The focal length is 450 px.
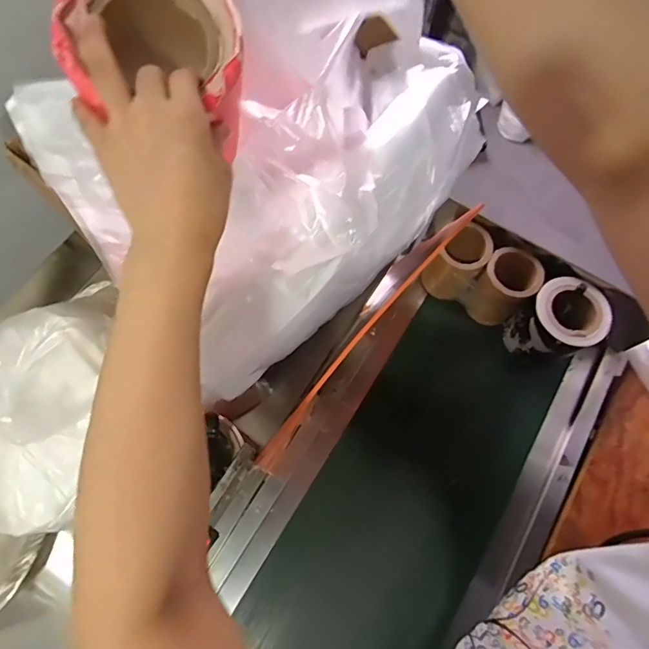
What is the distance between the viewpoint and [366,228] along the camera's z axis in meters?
0.443

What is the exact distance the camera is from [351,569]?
0.842 meters

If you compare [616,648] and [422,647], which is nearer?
[616,648]

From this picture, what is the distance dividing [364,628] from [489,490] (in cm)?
33.9

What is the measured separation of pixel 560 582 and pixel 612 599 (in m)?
0.032

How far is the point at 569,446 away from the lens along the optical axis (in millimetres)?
791

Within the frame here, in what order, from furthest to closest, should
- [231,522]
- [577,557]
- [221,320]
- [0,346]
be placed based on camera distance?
[231,522]
[0,346]
[221,320]
[577,557]

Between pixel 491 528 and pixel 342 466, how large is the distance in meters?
0.306

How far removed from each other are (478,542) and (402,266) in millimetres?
543

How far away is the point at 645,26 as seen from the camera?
0.765 feet

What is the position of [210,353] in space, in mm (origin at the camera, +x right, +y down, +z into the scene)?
(-104, 26, 412)

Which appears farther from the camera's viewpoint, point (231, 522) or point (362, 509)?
point (362, 509)

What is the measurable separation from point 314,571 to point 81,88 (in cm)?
82.4

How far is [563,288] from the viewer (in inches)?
29.44

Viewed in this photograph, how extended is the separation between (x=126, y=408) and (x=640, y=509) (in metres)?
0.890

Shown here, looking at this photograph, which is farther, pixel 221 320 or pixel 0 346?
pixel 0 346

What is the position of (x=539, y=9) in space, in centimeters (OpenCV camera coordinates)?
(10.9, -16.1, 23.0)

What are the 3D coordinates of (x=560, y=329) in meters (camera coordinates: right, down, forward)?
(0.392, 0.009, 0.748)

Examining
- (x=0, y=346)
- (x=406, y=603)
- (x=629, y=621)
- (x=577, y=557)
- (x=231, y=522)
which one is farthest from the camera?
(x=406, y=603)

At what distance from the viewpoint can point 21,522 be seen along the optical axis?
46.2 centimetres

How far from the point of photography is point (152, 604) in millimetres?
220

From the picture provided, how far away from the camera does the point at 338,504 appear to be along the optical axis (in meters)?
0.878

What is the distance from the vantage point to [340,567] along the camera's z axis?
33.20 inches
